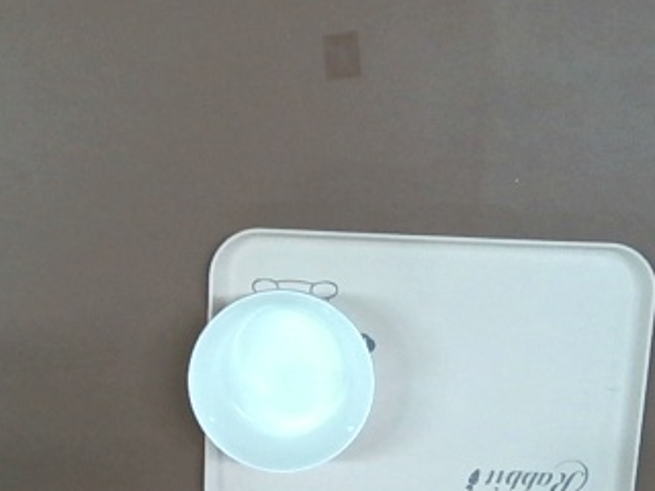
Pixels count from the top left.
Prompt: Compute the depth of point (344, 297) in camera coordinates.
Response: 55.5 centimetres

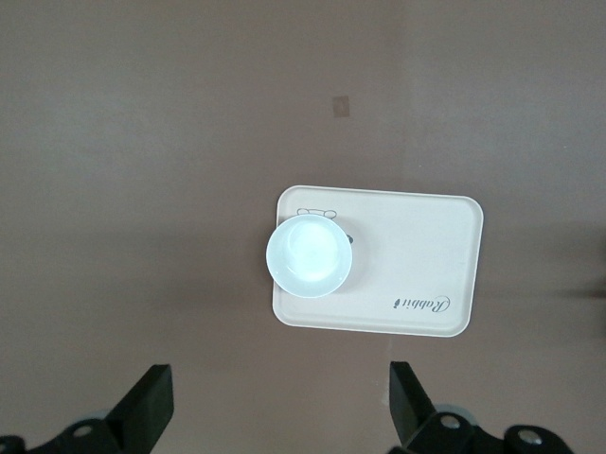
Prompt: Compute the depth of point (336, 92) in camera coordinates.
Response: 52.8 centimetres

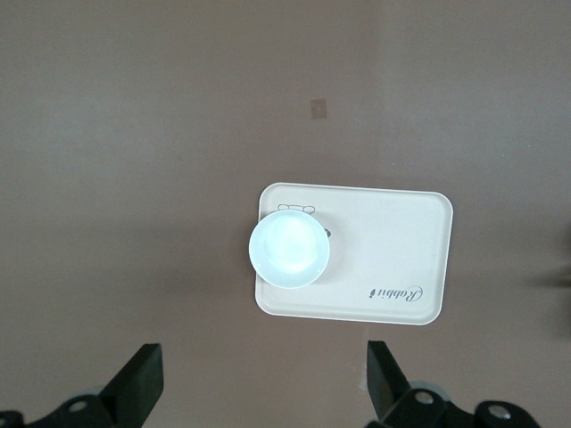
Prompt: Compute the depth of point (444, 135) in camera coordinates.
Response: 53.4 centimetres

